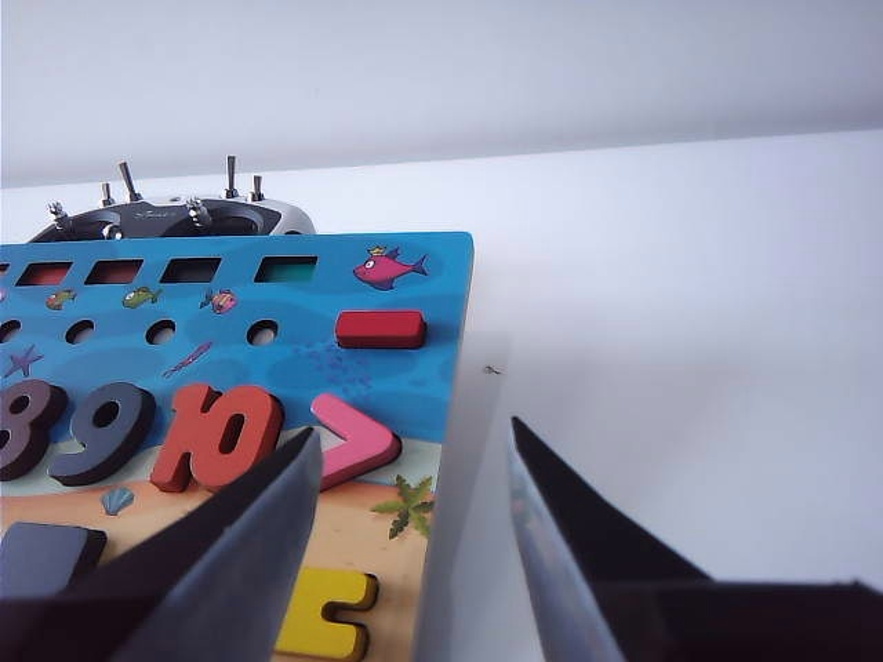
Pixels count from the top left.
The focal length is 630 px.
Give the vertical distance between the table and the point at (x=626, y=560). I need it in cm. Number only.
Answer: 12.1
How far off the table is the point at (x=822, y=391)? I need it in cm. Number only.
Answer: 0.0
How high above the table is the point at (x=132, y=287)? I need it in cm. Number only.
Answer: 6.3
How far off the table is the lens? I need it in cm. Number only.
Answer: 18.3
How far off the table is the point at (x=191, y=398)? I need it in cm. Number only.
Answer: 5.0
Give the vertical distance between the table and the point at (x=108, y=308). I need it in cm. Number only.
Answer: 5.9
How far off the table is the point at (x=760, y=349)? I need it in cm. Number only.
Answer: 0.0
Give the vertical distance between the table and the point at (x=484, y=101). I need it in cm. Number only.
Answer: 3.7
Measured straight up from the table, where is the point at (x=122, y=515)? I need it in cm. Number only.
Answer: 3.0
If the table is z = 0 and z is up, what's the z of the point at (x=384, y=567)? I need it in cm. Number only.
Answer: 2.5
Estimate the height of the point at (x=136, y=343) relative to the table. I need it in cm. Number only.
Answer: 5.3
